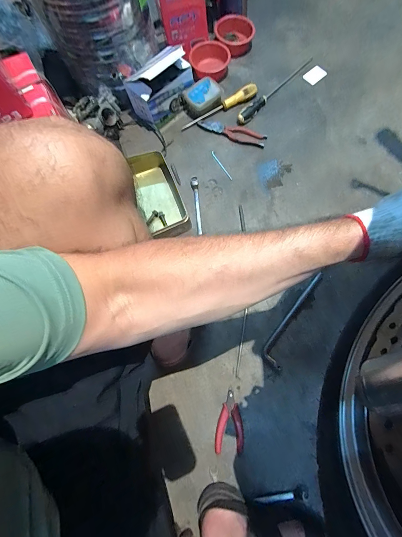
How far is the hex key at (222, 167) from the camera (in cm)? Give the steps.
Edge pixels: (211, 151), (231, 180)
Real size parallel to the image plane ≈ 9.7 cm
Size in the image = √((231 - 211)² + (180 - 151)²) = 35 px
Focal length ≈ 270 px
Distance = focal length · real size / size in the image = 270 · 9.7 / 35 = 74.8 cm
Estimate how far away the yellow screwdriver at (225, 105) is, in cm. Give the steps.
Edge pixels: (181, 131), (256, 86)
Real size parallel to the image plane ≈ 25.1 cm
Size in the image = √((256 - 181)² + (131 - 86)²) = 87 px
Distance = focal length · real size / size in the image = 270 · 25.1 / 87 = 77.9 cm
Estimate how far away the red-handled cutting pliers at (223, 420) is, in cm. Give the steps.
Edge pixels: (230, 389), (218, 455)
Real size parallel to the image plane ≈ 14.0 cm
Size in the image = √((230 - 218)² + (455 - 389)²) = 67 px
Distance = focal length · real size / size in the image = 270 · 14.0 / 67 = 56.4 cm
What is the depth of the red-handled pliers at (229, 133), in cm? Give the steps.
Edge pixels: (197, 125), (266, 139)
Real size parallel to the image plane ≈ 20.1 cm
Size in the image = √((266 - 197)² + (139 - 125)²) = 70 px
Distance = focal length · real size / size in the image = 270 · 20.1 / 70 = 77.5 cm
